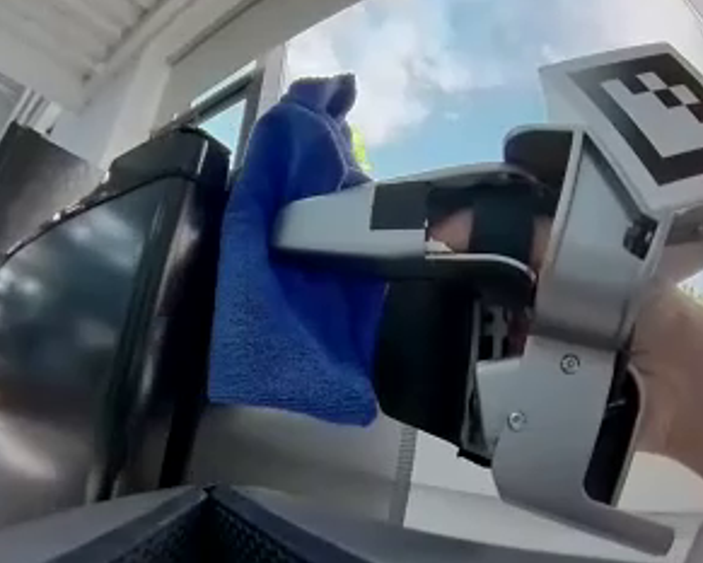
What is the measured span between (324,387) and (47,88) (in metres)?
3.720

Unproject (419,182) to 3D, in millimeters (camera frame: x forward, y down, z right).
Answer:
(141, -36, 26)

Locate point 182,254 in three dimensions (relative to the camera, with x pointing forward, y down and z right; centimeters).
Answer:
(14.4, -1.2, -7.1)

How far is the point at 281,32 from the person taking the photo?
1.605 meters

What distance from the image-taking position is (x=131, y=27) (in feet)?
7.201

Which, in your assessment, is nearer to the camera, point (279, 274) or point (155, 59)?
point (279, 274)

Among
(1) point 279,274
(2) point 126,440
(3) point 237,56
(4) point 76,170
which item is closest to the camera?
(2) point 126,440

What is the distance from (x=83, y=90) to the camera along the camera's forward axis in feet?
8.270

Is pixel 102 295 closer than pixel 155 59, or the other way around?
pixel 102 295

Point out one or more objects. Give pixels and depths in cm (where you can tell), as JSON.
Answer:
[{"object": "cloth", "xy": [295, 281], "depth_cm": 16.8}, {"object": "fridge", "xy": [66, 351]}]

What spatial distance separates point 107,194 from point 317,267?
0.125 meters

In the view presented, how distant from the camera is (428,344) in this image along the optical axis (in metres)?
0.174

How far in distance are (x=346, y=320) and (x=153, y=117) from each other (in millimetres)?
2524

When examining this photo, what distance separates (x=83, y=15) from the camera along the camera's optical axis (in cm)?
197.2

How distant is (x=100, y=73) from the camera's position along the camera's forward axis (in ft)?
7.650

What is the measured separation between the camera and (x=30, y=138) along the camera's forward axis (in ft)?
2.622

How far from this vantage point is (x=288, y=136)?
170 millimetres

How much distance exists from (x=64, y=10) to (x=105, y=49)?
476mm
